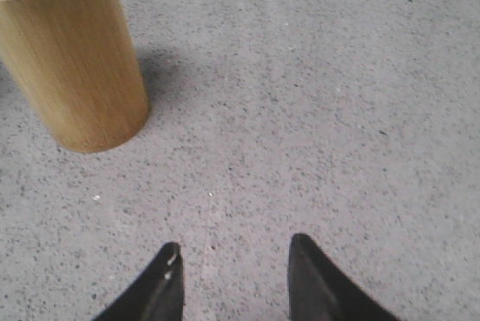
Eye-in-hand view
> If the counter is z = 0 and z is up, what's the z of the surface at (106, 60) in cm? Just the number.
7.7
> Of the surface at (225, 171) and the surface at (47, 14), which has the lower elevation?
surface at (225, 171)
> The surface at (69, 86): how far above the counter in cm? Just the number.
6.9
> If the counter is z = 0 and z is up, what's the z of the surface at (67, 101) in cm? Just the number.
5.6
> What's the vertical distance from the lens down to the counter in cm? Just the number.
25.1
